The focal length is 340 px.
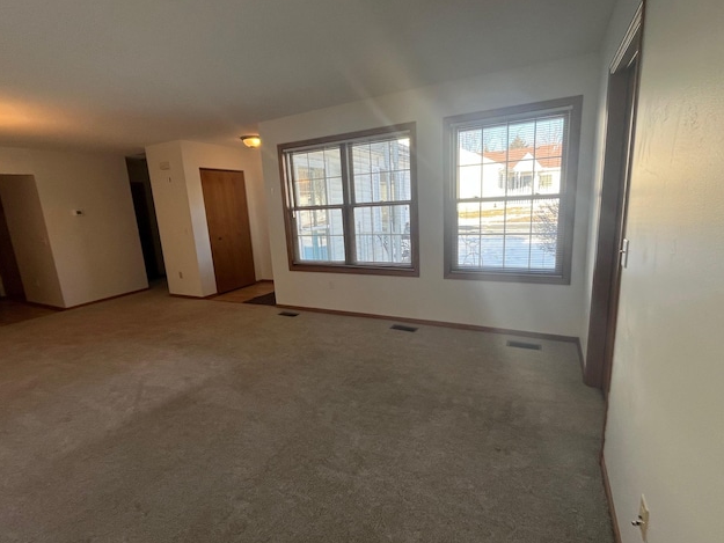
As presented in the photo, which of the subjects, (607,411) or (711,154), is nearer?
(711,154)

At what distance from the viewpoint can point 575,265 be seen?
3.10 m

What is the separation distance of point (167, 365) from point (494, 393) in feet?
9.54

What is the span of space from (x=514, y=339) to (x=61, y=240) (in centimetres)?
664

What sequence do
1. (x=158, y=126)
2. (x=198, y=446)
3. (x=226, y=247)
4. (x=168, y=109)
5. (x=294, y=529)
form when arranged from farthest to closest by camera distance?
(x=226, y=247) → (x=158, y=126) → (x=168, y=109) → (x=198, y=446) → (x=294, y=529)

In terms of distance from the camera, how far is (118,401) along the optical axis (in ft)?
8.71

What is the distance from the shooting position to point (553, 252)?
3.22 meters

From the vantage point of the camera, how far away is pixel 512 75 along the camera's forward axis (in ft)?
10.0

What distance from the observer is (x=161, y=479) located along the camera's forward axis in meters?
1.84

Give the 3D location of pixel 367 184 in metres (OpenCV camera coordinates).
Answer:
(0.07, -1.02, 4.02)

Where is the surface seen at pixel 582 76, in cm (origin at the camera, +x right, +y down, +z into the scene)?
(182, -161, 282)

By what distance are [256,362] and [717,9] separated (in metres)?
3.33

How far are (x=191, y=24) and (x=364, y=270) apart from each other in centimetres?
277

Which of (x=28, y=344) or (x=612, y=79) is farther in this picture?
(x=28, y=344)

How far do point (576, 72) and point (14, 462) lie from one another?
483 centimetres

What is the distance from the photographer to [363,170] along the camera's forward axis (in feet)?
13.2

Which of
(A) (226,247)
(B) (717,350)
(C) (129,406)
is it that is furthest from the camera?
(A) (226,247)

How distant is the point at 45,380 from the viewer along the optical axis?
3073 mm

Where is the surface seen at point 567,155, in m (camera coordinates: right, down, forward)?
(1.80, -1.01, 2.98)

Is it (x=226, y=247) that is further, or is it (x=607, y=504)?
(x=226, y=247)

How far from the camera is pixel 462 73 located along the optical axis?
3093 mm

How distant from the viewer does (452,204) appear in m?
3.53

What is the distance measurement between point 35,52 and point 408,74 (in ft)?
8.84
